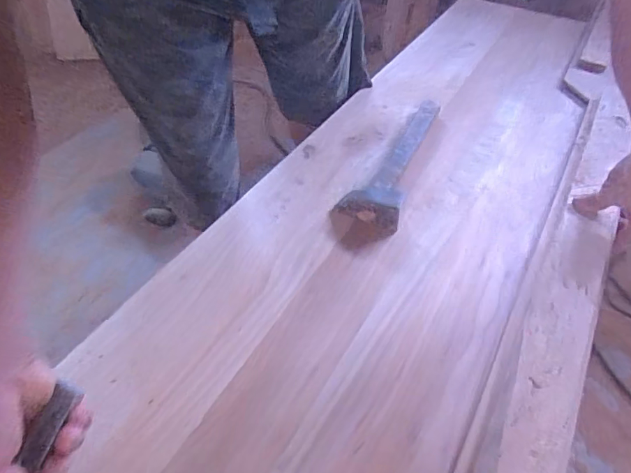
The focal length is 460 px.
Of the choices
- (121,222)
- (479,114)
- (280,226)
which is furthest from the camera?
(121,222)

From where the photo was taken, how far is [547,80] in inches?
36.79

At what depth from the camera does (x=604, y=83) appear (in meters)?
0.895

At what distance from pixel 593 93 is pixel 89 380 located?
38.30 inches

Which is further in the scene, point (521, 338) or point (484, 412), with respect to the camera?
point (521, 338)

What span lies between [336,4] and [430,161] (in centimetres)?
27.0

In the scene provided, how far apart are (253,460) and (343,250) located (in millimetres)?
272

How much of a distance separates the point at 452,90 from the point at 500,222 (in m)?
0.364

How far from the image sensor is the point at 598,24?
105.4 centimetres

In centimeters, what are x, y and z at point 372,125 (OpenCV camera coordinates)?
(9.8, -19.0, 78.9)

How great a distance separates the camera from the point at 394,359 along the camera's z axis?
0.485 meters

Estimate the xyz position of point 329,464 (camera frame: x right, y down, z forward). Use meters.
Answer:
(0.013, 0.206, 0.414)

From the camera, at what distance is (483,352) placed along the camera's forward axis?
489 millimetres

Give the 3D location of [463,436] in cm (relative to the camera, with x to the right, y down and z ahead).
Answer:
(13.8, 18.5, 42.6)

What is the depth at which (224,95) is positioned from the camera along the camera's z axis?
61.4 centimetres

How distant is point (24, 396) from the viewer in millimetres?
349

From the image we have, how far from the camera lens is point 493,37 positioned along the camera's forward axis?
104.8 cm

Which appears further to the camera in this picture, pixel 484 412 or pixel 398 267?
pixel 398 267

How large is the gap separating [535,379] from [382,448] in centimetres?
16.7

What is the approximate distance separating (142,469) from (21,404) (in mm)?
119

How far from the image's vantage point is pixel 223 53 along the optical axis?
1.910ft

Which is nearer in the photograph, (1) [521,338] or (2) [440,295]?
(1) [521,338]

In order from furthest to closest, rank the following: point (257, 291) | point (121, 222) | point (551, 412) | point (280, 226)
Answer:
point (121, 222), point (280, 226), point (257, 291), point (551, 412)
